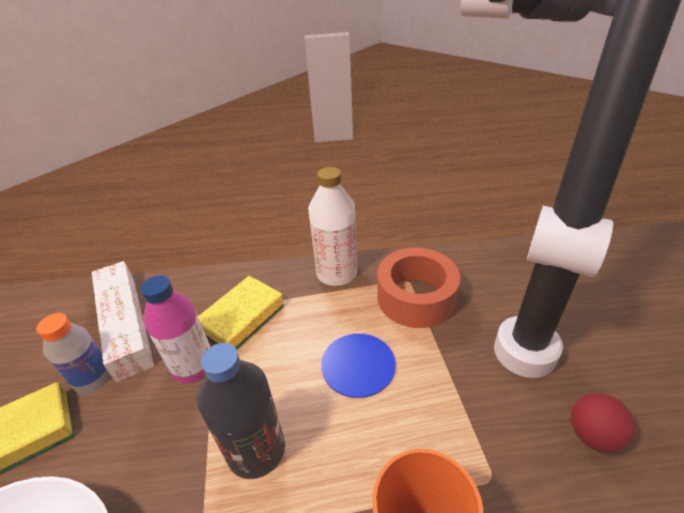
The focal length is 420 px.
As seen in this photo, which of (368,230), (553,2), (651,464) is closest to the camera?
(651,464)

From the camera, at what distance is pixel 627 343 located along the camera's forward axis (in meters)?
0.539

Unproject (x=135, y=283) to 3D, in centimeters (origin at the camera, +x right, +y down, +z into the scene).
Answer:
(-32.6, 4.3, 66.9)

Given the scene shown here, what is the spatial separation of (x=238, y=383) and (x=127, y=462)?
20.7 centimetres

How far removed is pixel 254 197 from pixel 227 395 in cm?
185.4

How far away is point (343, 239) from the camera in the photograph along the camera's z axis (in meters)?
0.589

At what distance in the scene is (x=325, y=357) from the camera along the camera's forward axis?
0.539 meters

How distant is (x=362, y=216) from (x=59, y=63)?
184.1 cm

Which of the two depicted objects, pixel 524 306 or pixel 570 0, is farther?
pixel 570 0

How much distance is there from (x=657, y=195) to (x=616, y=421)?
2.021 m

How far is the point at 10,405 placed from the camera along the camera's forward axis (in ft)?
1.587

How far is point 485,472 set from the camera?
16.88 inches

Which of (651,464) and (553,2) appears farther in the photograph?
(553,2)

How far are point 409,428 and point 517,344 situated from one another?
162 millimetres

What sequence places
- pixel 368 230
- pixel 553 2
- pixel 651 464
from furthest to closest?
pixel 368 230
pixel 553 2
pixel 651 464

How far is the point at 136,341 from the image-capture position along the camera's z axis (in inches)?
20.89

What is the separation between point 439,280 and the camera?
2.007ft

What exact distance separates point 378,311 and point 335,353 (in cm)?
9.4

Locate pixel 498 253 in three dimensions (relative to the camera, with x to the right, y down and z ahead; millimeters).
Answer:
(251, -4, 679)

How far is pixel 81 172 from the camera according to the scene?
2418 mm

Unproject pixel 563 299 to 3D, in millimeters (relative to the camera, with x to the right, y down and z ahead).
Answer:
(230, 45, 440)

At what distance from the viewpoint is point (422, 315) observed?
55.5 cm

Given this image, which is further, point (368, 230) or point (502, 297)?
point (368, 230)
